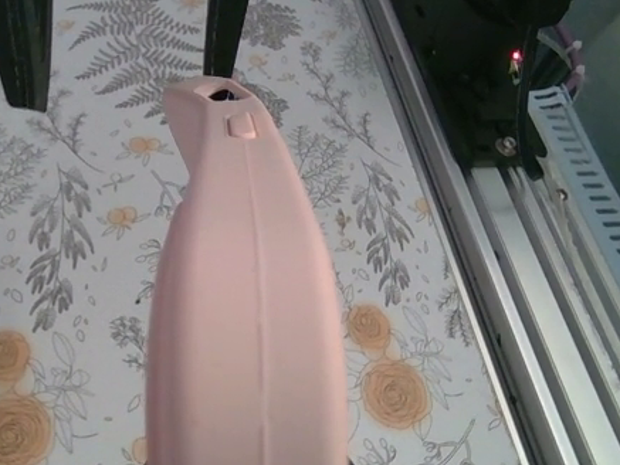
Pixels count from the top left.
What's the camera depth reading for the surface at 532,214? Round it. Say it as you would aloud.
forty-five centimetres
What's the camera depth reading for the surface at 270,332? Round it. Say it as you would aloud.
six centimetres
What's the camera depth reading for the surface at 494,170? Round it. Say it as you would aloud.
forty-six centimetres
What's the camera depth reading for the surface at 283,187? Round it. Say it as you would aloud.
eight centimetres
